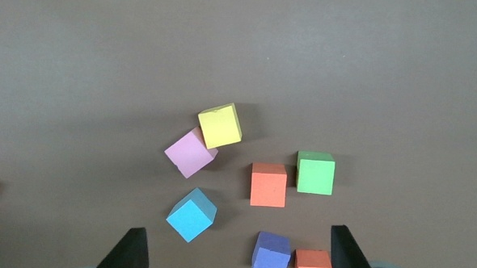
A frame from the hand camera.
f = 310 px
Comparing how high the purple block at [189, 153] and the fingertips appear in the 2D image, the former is higher.
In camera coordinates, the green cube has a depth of 0.538 m.
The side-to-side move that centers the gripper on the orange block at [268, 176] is 0.028 m right.
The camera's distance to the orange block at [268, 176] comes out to 0.535 m.
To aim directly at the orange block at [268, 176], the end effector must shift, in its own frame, down.
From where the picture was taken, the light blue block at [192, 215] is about 0.542 m away.
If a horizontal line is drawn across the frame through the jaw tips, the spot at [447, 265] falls below it.
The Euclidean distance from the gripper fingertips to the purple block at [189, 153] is 0.382 m.
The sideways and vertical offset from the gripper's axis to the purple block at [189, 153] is 0.106 m left and 0.045 m down.
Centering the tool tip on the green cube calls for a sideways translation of 0.109 m right.
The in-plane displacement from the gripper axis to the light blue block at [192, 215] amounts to 0.103 m left and 0.156 m down.
